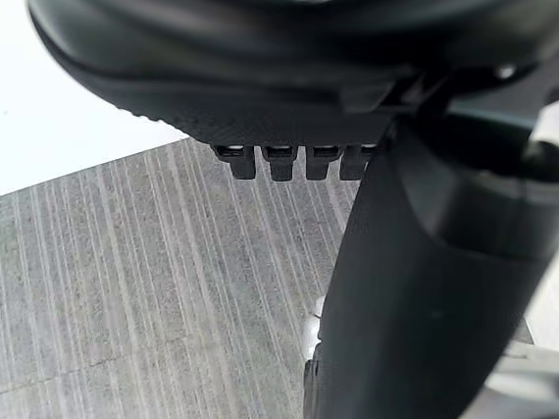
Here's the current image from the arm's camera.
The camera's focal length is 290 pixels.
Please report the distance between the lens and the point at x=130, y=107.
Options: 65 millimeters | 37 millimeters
65 millimeters
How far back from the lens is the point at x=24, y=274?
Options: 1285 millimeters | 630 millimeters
630 millimeters
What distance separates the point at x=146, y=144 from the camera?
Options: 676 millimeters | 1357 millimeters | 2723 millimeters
676 millimeters
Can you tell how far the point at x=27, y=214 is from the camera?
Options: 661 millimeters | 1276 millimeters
661 millimeters
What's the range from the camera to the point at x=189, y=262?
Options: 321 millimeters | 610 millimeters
610 millimeters
